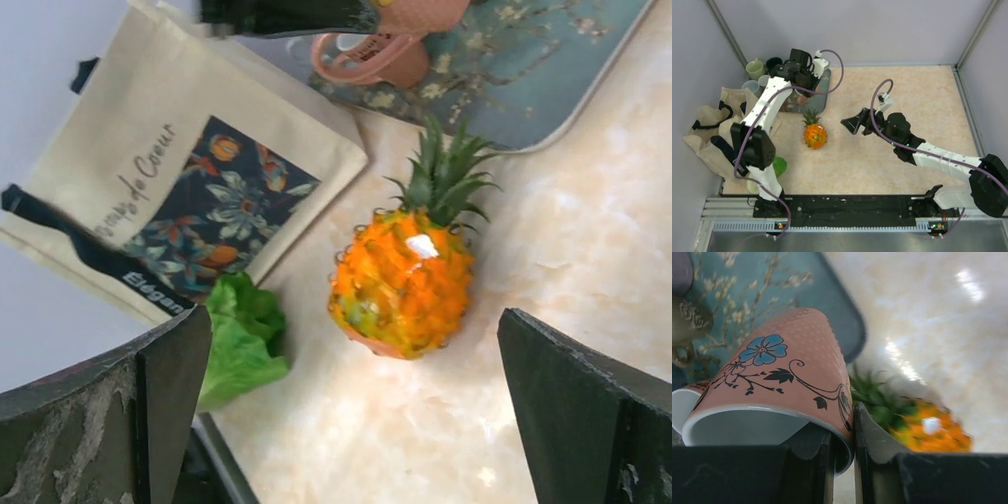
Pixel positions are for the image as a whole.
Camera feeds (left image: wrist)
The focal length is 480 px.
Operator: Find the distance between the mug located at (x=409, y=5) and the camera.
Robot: 28.2 centimeters
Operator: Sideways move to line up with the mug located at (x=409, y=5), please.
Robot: 2.9 centimeters right
